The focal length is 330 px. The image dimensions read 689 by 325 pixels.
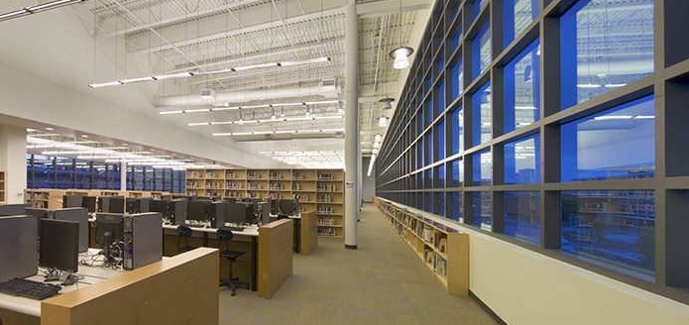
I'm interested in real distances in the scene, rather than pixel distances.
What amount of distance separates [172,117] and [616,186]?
1209cm

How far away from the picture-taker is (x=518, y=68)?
4.31 metres

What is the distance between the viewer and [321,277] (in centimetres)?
518

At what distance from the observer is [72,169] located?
47.0 feet

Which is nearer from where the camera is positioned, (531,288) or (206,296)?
(206,296)

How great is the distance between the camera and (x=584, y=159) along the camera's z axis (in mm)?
3196

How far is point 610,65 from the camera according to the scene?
2952 mm

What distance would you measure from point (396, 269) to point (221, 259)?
3126 millimetres

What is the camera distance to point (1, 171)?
642 centimetres

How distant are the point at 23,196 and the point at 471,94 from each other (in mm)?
10515

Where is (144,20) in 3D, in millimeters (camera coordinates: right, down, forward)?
(-5178, -3559, 7426)

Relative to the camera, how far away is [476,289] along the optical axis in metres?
4.47

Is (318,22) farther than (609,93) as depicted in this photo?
Yes

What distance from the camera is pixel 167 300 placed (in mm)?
1699

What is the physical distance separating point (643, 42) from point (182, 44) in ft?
29.0

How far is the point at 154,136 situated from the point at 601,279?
11352 mm

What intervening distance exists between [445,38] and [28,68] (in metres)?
8.55

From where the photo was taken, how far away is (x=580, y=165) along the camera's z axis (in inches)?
127

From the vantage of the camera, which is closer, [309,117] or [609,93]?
[609,93]

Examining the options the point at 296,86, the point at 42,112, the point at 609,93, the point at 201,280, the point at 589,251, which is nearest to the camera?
the point at 201,280

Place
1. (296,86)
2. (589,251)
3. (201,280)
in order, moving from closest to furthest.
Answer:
(201,280) → (589,251) → (296,86)

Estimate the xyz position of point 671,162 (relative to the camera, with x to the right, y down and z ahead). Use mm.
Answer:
(1583, 21, 2180)

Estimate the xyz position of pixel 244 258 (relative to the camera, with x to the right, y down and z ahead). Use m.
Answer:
(-1.73, 1.54, 4.90)
